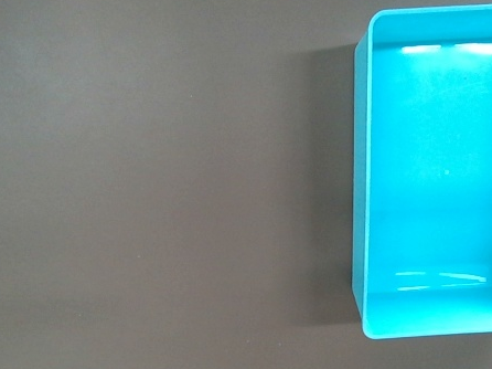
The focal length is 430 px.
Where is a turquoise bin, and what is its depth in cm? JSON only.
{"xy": [483, 102], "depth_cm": 48.7}
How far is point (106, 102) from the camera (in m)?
0.485
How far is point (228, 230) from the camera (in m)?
0.531
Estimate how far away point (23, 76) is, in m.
0.477
